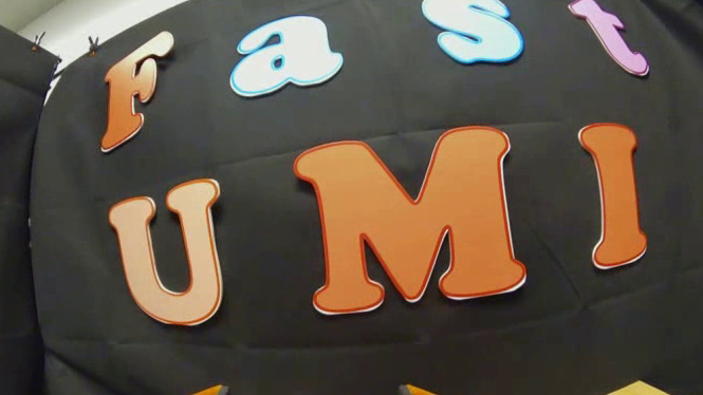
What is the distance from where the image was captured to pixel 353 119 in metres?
0.618

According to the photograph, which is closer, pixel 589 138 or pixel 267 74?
pixel 589 138

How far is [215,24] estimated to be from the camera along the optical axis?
0.778m

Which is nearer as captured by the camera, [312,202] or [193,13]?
[312,202]

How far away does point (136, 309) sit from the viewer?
0.621 m

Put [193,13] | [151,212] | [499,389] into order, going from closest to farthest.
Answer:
[499,389] → [151,212] → [193,13]

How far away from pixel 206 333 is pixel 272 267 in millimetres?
224

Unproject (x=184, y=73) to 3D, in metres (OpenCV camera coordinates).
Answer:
(-0.412, -0.381, 0.745)

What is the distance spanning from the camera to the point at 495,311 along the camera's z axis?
0.540 m

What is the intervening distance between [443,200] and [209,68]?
2.110 ft

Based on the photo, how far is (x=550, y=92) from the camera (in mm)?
580

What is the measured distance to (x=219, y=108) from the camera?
0.691 meters

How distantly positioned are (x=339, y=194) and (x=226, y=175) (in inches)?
9.35

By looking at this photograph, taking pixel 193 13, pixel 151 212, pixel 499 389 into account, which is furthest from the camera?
pixel 193 13

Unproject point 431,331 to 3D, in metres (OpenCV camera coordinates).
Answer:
(0.149, 0.261, 0.542)

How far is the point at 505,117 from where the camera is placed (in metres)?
0.575

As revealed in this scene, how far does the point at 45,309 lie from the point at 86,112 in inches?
27.49

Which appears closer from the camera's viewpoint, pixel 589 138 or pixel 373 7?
pixel 589 138

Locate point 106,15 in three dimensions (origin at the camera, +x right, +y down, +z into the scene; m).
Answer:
(-0.941, -0.915, 0.918)

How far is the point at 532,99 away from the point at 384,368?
2.132ft

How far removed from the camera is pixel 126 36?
0.844m

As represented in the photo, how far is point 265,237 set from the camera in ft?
1.966

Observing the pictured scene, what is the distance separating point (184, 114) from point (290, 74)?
270 millimetres
